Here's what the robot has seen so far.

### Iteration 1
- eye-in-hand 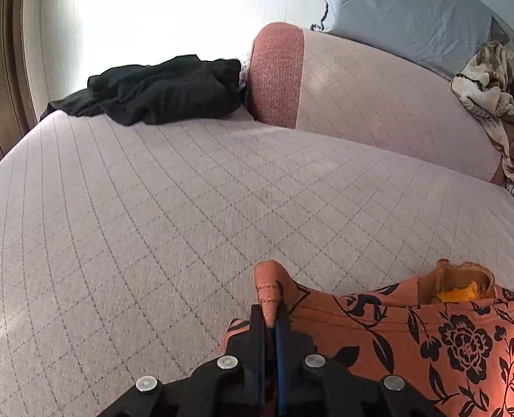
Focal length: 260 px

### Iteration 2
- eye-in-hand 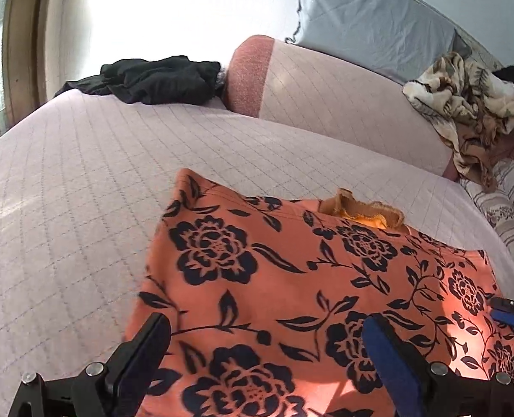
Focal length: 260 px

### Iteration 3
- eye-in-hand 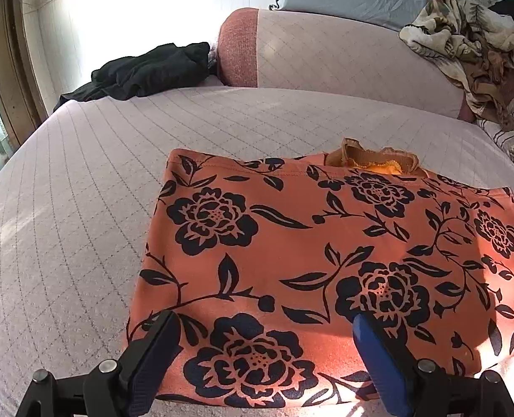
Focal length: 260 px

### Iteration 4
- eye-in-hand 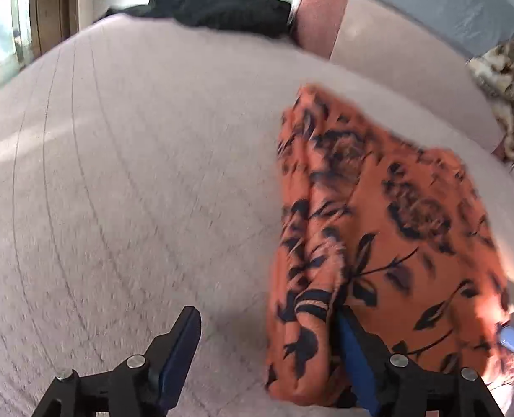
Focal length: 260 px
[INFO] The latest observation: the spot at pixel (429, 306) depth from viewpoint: 0.13 meters
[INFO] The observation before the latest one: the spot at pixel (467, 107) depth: 0.57 meters
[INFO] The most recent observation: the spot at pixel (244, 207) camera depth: 0.21 meters
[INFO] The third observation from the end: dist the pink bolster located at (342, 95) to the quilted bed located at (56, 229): 0.67 meters
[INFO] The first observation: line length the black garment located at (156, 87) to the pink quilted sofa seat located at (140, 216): 0.27 meters
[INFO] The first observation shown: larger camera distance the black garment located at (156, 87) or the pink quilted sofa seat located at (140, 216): the black garment
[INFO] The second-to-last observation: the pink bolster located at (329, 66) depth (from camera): 0.57 meters
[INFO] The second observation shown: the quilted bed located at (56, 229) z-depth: 0.23 meters
